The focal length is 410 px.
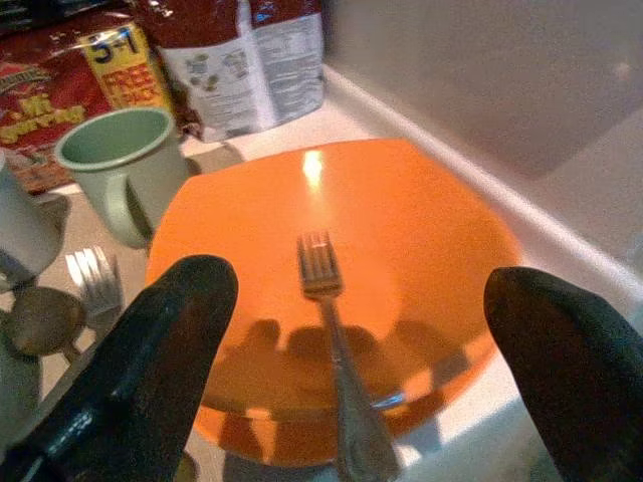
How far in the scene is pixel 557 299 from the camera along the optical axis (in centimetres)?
7.6

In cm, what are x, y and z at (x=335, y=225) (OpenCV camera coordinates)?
(0.7, -1.0, 27.4)

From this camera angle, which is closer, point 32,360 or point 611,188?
point 611,188

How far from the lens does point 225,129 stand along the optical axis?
1.314 ft

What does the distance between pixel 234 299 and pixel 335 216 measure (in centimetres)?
17.5

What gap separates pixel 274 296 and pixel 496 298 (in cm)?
17.3

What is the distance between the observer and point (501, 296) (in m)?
0.095

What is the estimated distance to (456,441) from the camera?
0.203m

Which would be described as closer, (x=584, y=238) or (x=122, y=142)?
(x=584, y=238)

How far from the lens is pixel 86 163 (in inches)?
11.62

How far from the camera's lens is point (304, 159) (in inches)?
10.77

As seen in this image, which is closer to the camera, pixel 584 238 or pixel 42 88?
pixel 584 238

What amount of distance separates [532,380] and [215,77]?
359 millimetres

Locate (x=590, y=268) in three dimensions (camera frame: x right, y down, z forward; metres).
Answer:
(0.150, 0.016, 0.229)

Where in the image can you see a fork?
[336, 352]

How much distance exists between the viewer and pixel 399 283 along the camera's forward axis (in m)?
0.244

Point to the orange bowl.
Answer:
(401,230)

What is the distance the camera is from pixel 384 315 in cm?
23.6

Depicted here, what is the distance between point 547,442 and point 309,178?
0.218 meters
